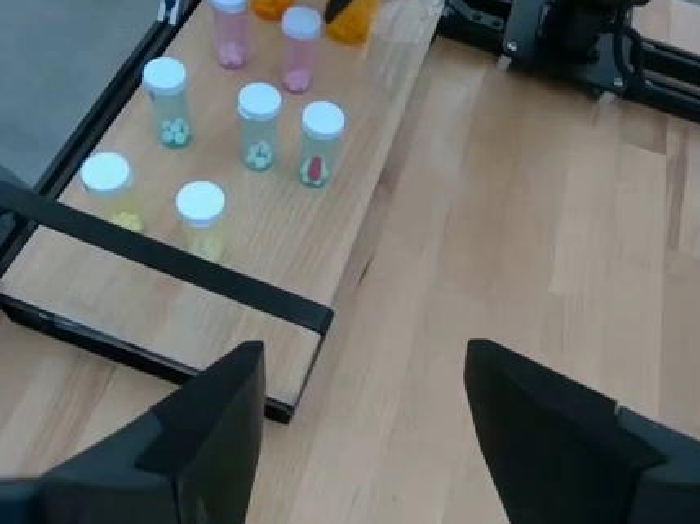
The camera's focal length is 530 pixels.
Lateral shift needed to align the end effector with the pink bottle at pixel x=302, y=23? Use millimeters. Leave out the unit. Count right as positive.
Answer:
-27
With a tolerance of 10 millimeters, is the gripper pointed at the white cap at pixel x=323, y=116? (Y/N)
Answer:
N
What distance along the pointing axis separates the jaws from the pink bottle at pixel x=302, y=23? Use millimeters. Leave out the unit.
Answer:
312
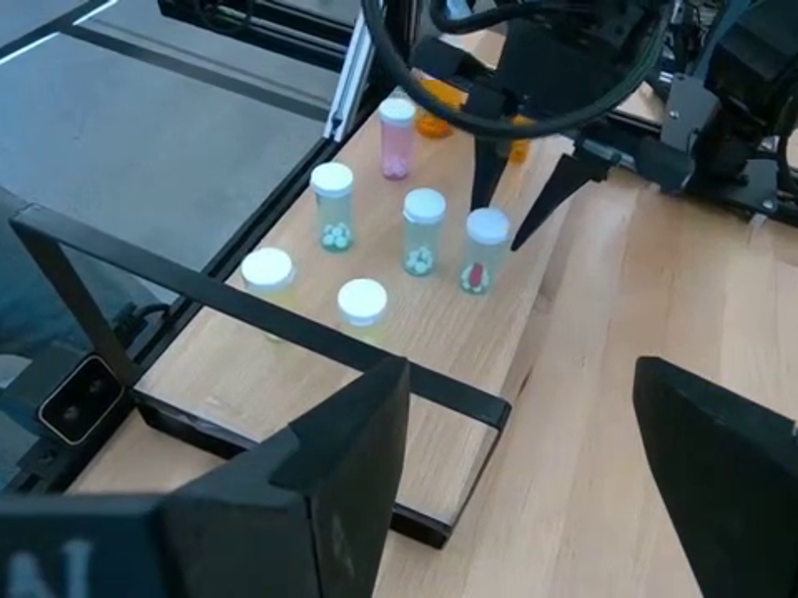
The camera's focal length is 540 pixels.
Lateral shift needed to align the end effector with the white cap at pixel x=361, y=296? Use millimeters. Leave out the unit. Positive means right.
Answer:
-71
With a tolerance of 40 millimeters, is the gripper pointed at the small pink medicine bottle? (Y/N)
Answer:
N
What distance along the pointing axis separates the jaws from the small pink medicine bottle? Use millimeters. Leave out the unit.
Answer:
319
